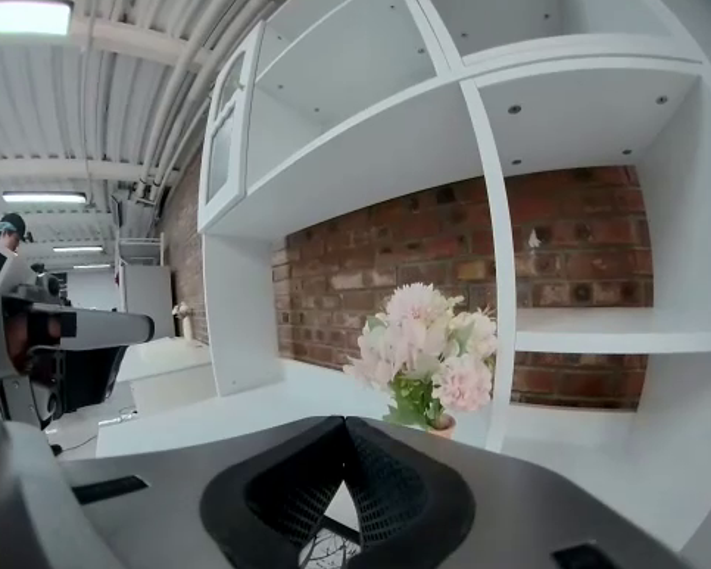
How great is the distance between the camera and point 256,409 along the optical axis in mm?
507

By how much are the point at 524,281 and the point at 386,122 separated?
387 millimetres

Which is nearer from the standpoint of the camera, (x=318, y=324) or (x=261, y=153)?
(x=261, y=153)

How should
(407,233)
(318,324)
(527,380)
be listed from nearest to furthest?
(527,380), (407,233), (318,324)

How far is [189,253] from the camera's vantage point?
5.497ft

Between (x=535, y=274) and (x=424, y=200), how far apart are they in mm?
292

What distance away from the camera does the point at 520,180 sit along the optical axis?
0.394 m

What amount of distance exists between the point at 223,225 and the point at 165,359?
3.359ft

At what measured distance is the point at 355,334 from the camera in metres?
0.641

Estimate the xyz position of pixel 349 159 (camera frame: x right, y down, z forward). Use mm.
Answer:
(-8, -197, 333)

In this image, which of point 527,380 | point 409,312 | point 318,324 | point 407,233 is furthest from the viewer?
point 318,324

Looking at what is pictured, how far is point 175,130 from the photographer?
132.5 cm

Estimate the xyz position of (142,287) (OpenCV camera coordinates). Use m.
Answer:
(-2.184, -0.031, 1.751)

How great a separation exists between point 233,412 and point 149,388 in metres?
0.711

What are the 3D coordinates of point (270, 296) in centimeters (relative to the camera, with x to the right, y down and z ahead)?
(-29.6, 3.7, 74.1)

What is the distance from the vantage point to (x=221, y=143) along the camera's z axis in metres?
0.523

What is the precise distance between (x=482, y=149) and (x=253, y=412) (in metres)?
0.672

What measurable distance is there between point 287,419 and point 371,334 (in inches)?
16.55

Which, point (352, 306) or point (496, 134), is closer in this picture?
point (496, 134)

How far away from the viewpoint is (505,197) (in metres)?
0.166

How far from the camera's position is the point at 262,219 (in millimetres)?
557

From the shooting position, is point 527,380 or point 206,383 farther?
point 206,383

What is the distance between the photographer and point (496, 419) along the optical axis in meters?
0.156
